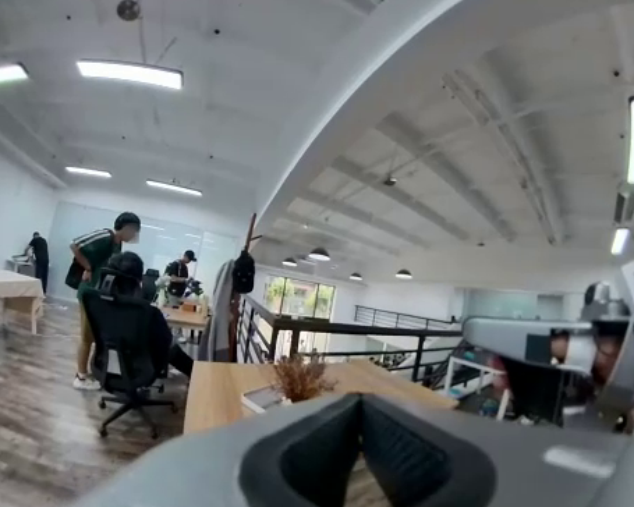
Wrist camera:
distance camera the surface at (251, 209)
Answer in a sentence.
In camera coordinates, the surface at (251, 209) has a depth of 5.39 metres.
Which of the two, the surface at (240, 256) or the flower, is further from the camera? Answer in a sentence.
Comparing the surface at (240, 256) with the flower, the object at greater depth is the surface at (240, 256).
